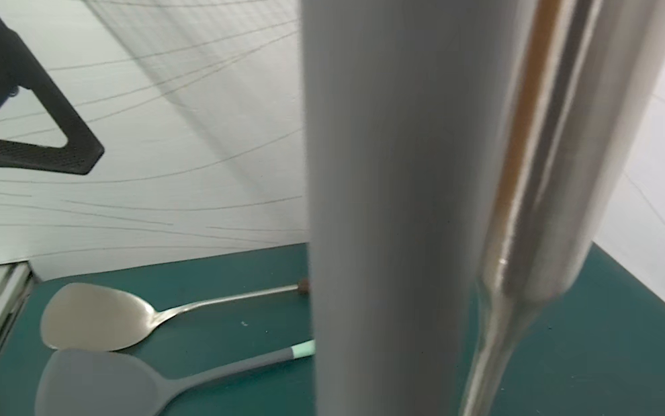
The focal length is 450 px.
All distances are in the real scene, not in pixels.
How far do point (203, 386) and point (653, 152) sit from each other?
0.560 metres

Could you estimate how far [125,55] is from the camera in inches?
20.68

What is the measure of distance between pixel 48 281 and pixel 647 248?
2.421 feet

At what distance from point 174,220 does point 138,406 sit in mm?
261

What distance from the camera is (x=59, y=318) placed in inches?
19.00

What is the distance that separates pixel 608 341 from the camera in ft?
1.552

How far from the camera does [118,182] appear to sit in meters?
0.575

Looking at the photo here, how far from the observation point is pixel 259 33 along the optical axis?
542mm

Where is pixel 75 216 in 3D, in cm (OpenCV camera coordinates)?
(-30.9, 1.3, 57.8)

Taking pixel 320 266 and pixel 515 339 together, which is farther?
pixel 515 339

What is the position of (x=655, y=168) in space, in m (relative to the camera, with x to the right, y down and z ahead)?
(0.388, -0.043, 0.519)

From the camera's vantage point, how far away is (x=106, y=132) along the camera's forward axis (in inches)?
21.71

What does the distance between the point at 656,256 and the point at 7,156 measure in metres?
0.629

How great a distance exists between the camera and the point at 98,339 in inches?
18.55

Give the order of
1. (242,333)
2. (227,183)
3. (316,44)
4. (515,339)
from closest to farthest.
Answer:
(316,44) < (515,339) < (242,333) < (227,183)

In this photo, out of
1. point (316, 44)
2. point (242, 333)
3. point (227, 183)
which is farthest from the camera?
point (227, 183)

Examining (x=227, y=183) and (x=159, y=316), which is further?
(x=227, y=183)

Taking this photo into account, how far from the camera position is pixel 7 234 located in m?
0.569

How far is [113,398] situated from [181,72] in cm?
33.1

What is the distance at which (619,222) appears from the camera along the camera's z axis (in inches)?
22.65

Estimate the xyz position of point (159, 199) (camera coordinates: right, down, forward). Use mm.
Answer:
(-214, -8, 593)

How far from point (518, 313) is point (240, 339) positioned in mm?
439
